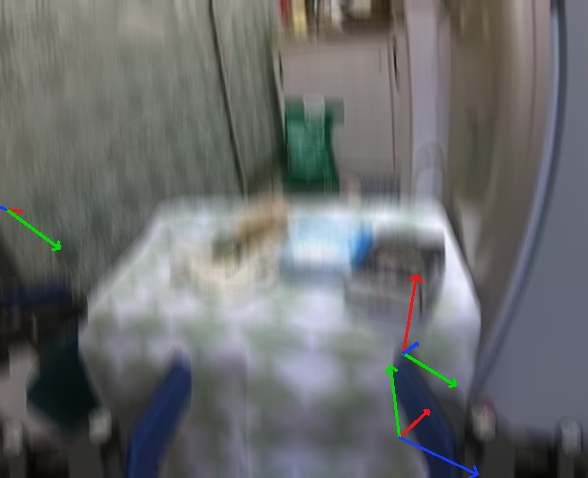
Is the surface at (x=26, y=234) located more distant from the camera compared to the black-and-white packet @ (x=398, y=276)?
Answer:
Yes.
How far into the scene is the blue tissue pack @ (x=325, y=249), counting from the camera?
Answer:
~265mm.
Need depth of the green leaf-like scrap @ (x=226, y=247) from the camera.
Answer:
~290mm.
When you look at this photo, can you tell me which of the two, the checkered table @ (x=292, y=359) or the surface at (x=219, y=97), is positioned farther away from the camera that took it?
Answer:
The surface at (x=219, y=97).
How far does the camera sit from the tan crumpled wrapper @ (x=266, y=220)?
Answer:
~295mm.
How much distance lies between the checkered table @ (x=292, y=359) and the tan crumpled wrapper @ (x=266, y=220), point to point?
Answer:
~138mm.
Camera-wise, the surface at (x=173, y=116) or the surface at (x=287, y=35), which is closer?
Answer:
The surface at (x=173, y=116).
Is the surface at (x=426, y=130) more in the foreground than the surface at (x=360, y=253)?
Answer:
No.
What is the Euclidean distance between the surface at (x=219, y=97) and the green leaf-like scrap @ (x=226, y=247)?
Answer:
~938mm.
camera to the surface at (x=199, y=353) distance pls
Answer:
~202mm.
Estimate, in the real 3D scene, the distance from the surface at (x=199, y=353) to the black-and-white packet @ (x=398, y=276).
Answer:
~136mm.
